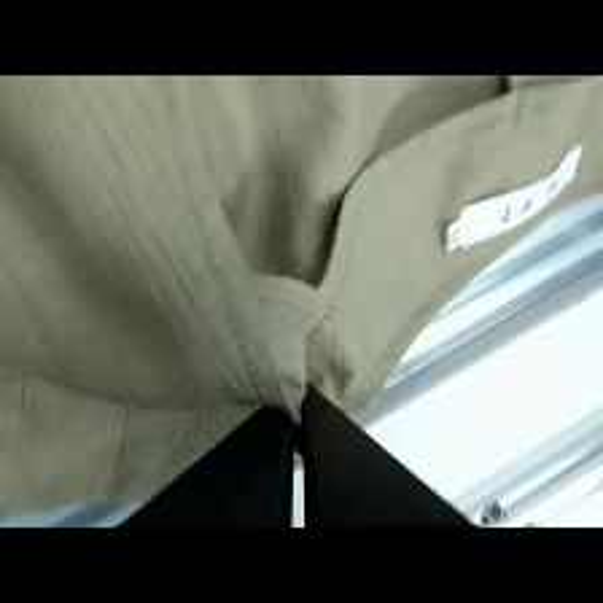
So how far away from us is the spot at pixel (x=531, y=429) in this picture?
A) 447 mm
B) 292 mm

B)

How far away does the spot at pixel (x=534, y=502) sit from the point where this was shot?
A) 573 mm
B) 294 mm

B)

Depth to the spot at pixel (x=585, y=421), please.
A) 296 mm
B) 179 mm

A)

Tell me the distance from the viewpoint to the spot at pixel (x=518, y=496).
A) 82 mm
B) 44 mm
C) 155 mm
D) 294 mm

D)

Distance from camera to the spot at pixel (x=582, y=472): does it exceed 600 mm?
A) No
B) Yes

A)

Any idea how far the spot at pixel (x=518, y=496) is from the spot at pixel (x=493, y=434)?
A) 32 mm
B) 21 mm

A)

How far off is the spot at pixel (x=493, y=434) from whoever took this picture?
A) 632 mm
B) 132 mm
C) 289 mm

C)

